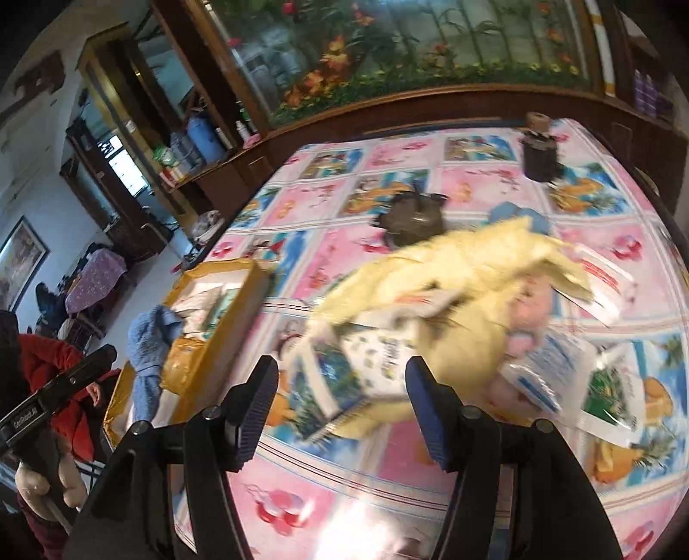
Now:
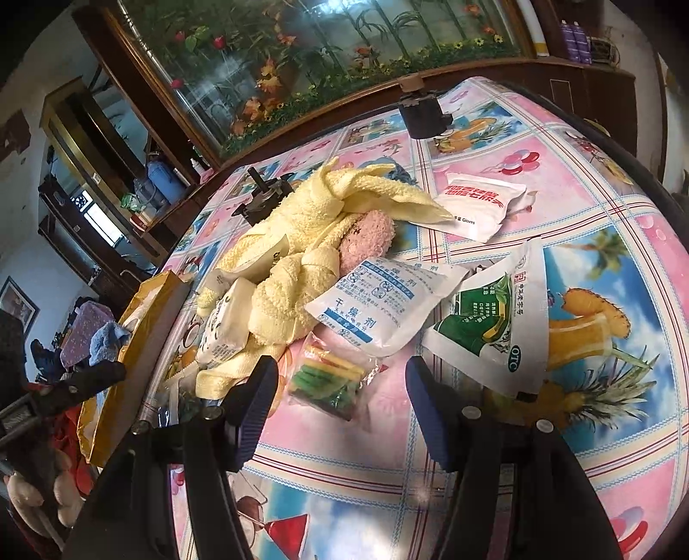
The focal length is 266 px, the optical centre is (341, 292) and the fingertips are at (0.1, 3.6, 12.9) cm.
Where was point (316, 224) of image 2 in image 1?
[501, 280]
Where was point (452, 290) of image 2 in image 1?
[591, 367]
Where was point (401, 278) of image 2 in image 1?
[569, 356]
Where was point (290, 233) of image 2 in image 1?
[470, 279]
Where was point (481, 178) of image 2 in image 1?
[600, 256]
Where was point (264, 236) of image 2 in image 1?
[420, 264]
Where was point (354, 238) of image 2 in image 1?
[527, 302]
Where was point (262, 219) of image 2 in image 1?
[414, 242]
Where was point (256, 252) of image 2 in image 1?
[411, 282]
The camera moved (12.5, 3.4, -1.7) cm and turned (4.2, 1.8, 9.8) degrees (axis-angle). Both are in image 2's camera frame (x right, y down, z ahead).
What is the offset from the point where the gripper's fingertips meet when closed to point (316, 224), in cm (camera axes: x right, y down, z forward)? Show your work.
Same point in image 1: (501, 280)
Lens distortion: too large to triangulate
Estimated depth ~ 18.7 cm
Right of the camera = (x - centre x) * depth / focal length = (316 - 341) * 18.7 / 266 = -1.8 cm
Down from the camera = (y - centre y) * depth / focal length = (224 - 292) * 18.7 / 266 = -4.8 cm
Offset = (right, down, depth) - fingertips = (-1.8, -4.8, 18.7) - (0.1, 3.6, 12.9) = (-1.9, -8.4, 5.8) cm
If I closed now, would that point be between the fingertips? no
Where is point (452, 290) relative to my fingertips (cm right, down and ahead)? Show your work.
Same point in image 1: (591, 367)
Lens distortion: too large to triangulate
Estimated depth ~ 14.6 cm
Right of the camera ~ 6.5 cm
Down from the camera ~ -0.1 cm
Offset = (right, down, depth) - fingertips = (6.5, -0.1, 14.6) - (0.1, 3.6, 12.9) = (6.4, -3.7, 1.7) cm
If I closed now, would that point be between the fingertips? no
